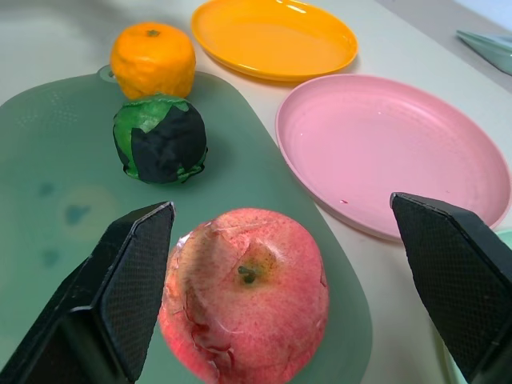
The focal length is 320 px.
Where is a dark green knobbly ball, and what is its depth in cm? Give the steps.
Position in the image: (158, 128)
Opposite edges: (115, 143), (205, 135)
Span in pixels = sqrt((205 - 115)^2 + (143 - 135)^2) = 90 px
Actual span: about 5.7 cm
Depth = focal length * actual span / span in pixels = 320 * 5.7 / 90 = 20.3 cm
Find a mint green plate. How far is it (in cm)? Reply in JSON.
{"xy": [65, 186], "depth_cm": 22.2}
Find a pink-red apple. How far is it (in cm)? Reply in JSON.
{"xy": [242, 319], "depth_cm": 11.7}
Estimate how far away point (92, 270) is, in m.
0.063
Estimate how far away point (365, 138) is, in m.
0.295
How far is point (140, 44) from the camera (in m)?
0.244
